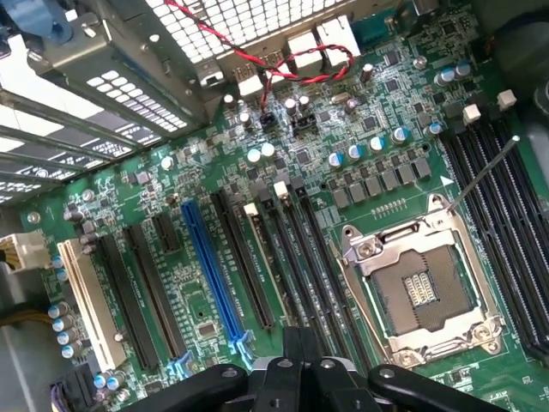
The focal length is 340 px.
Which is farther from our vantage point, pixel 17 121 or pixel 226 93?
pixel 226 93

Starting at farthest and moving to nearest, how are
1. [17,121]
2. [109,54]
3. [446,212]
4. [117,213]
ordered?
[117,213], [446,212], [17,121], [109,54]

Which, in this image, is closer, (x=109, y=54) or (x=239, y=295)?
(x=109, y=54)

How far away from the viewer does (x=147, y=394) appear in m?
0.220

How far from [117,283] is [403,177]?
0.189 m

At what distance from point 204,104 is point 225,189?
5.6 cm

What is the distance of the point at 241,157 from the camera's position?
0.711 feet

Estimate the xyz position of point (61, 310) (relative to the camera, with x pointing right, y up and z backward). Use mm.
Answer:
(-139, -66, -219)

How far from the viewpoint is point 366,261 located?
0.203 metres

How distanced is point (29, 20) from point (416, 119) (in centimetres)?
19.3

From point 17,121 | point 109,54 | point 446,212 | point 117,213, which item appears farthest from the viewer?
point 117,213

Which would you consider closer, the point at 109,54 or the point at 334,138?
the point at 109,54

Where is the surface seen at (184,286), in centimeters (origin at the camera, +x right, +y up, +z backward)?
(-5.9, -5.0, -22.0)

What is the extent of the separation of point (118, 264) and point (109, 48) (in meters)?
0.147

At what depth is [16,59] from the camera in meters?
0.113

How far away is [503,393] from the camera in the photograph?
7.94 inches

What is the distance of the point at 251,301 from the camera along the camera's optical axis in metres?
0.208

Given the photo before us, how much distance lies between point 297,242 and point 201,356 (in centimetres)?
9.8

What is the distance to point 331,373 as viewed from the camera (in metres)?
0.102

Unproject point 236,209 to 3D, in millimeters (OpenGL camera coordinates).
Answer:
(-24, 1, -216)

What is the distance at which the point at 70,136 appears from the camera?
166 millimetres

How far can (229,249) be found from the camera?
0.216 metres

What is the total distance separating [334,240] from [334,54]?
0.353 ft
